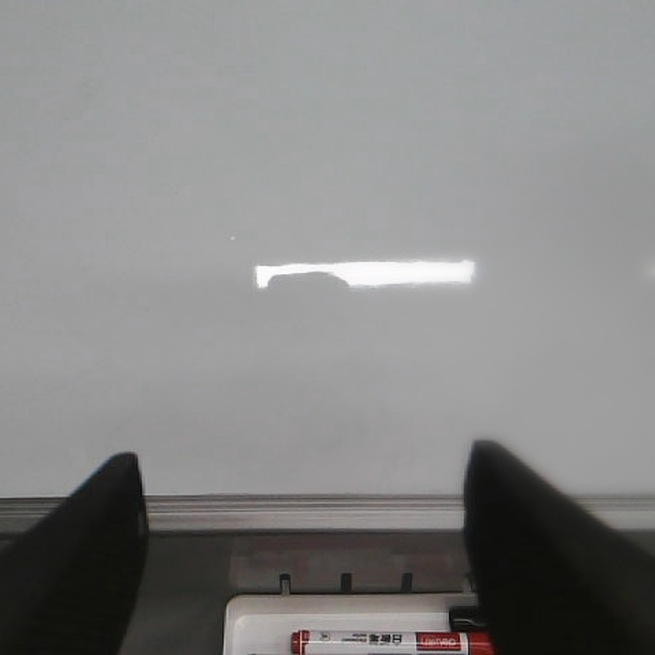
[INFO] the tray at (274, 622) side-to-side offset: left: 0.7in
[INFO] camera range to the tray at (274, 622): 17.2in
